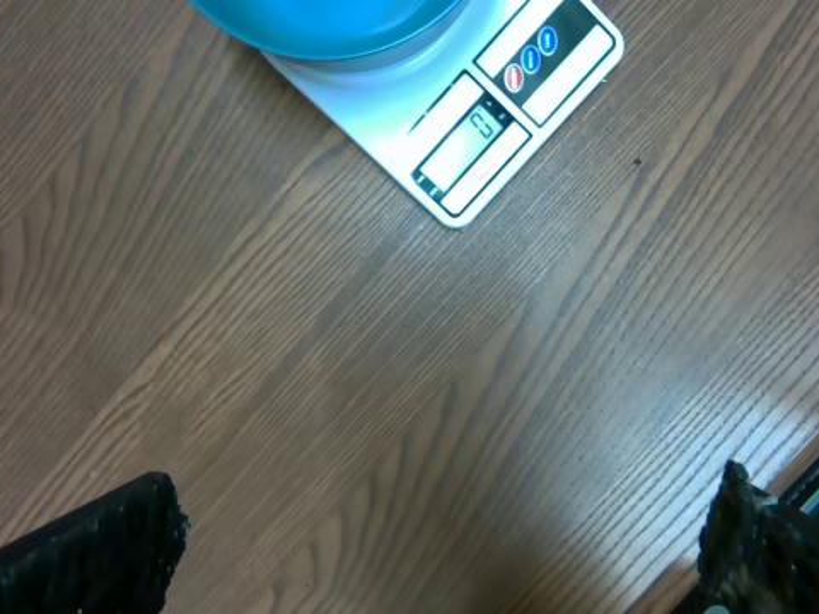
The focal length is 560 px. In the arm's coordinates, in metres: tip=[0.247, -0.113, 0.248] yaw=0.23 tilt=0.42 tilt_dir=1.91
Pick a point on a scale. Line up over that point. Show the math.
Scale: pixel (453, 110)
Going straight down, the gripper lands at: (470, 346)
Error right in the image ≈ -0.012 m
Error up in the image ≈ 0.141 m
Image right, in the arm's axes = (cos(yaw), sin(yaw)) = (cos(0.23), sin(0.23)) = (0.974, 0.228)
Image up, in the arm's axes = (-sin(yaw), cos(yaw)) = (-0.228, 0.974)
Move = error right × image right + error up × image up = -0.012 × (0.974, 0.228) + 0.141 × (-0.228, 0.974) = (-0.044, 0.135) m
Goal = tip + move = (0.247, -0.113) + (-0.044, 0.135) = (0.203, 0.022) m
Distance to move = √((-0.044)² + 0.135²) = 0.142 m
Lined up before moving (within 0.02 m)? 0.142 ≥ 0.02, so no
